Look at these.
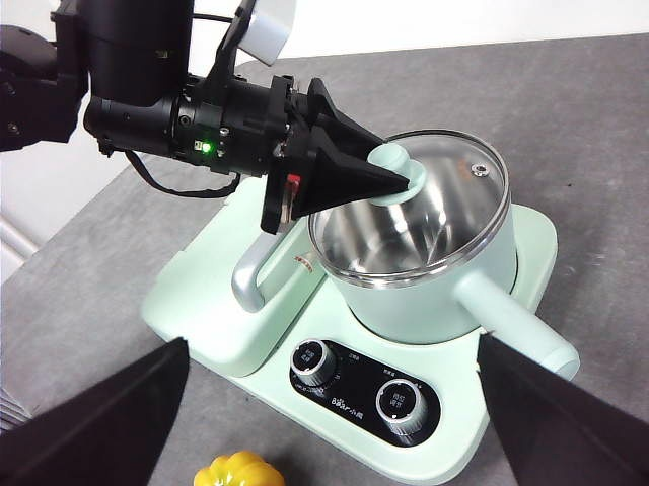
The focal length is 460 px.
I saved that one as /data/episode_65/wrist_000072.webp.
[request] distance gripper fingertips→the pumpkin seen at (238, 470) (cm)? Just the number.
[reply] 28.6
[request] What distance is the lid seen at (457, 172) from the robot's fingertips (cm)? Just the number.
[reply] 25.9
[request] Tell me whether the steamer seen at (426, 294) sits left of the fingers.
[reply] No
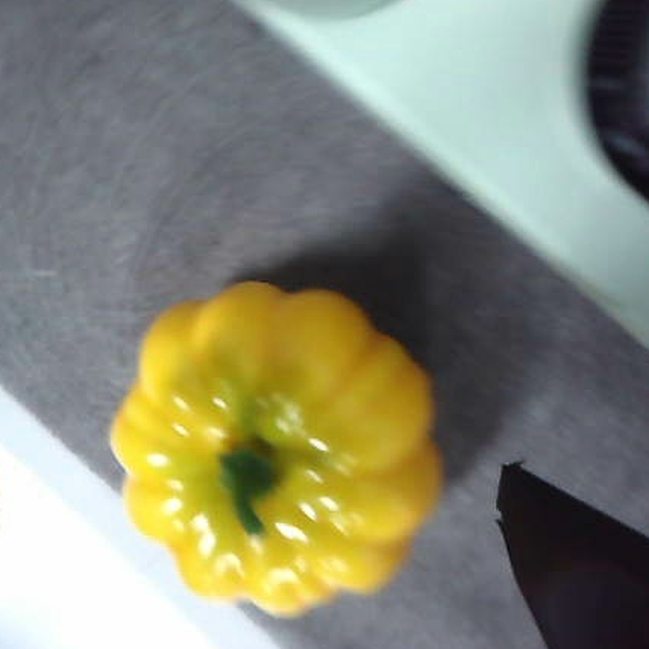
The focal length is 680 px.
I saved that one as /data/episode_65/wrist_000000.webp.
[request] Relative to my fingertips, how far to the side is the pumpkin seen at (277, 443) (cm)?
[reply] right: 0.6
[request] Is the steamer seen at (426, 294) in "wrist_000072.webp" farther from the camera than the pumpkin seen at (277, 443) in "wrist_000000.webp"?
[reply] Yes
